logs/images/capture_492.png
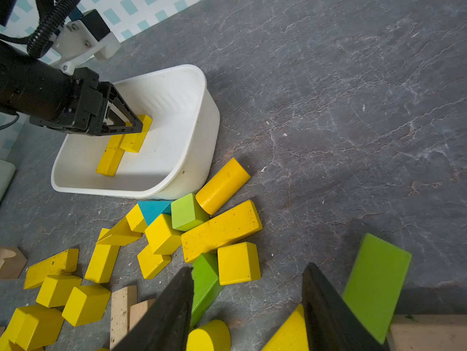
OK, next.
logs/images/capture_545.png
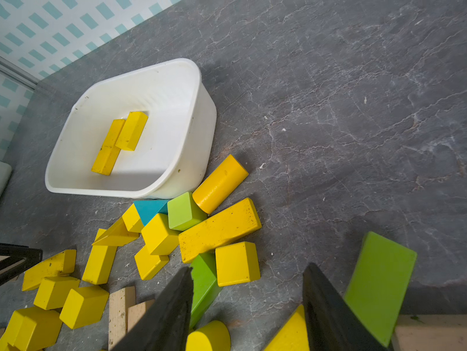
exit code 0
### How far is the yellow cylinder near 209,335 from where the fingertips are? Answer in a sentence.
The distance from the fingertips to the yellow cylinder near 209,335 is 10.5 centimetres.

